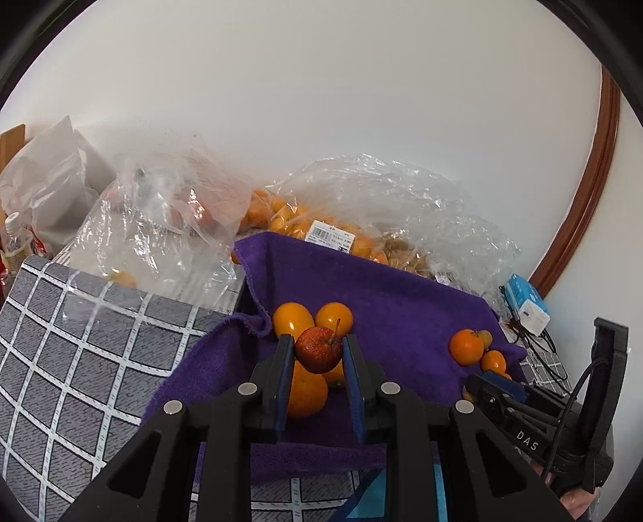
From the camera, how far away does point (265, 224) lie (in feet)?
1.037

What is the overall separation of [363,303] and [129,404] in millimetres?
238

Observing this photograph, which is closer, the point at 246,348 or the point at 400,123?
the point at 246,348

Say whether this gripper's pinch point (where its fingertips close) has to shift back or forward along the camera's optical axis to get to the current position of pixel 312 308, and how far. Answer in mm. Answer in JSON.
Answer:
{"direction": "forward", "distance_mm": 101}

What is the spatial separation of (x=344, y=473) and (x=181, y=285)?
0.193 m

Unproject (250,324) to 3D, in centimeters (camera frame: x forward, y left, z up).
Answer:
(15.9, 4.5, -3.1)

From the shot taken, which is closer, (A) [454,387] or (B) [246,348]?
(B) [246,348]

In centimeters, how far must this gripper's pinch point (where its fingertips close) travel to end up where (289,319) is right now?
5.4

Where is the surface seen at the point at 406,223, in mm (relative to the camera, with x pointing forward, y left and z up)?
(364, -139, 87)

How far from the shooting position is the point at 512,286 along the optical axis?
1.520 ft

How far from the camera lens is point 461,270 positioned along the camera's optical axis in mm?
353

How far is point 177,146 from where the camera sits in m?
0.317

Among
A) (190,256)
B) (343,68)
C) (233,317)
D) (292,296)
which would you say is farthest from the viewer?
(343,68)

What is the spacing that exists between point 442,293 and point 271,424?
0.966 feet

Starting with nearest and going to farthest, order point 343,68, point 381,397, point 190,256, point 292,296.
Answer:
point 381,397, point 190,256, point 292,296, point 343,68

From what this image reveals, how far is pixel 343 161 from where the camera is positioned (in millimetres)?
301

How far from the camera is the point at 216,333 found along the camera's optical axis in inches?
5.37

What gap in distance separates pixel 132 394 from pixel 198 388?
6.5cm

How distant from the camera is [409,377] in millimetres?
204

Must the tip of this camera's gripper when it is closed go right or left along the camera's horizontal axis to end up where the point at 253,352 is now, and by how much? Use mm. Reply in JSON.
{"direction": "left", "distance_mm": 46}

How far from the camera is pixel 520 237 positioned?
0.444 meters

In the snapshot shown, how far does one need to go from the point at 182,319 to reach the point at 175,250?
68 mm

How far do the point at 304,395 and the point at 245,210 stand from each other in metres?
0.198

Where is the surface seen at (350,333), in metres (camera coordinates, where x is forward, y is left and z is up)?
(0.224, -0.030, -0.050)

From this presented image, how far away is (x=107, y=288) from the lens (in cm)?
15.3

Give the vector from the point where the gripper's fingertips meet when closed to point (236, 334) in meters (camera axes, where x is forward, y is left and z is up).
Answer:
(0.017, 0.051, 0.000)

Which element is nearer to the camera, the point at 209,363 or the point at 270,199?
the point at 209,363
